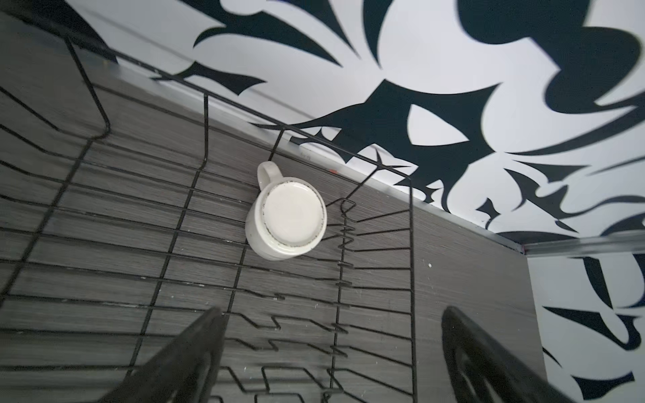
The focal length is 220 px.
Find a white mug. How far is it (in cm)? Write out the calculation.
Pixel: (287, 214)
Endpoints: (251, 206), (326, 223)
Span in pixels = √((326 - 251)² + (223 - 206)²) = 77 px
Real span ≈ 8.4 cm
Depth = focal length × real span / span in pixels = 220 × 8.4 / 77 = 24.0 cm
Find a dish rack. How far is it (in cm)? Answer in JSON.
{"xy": [323, 346], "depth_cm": 32.4}
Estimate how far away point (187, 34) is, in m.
0.275
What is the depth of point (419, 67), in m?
0.274
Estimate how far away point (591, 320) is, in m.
0.563
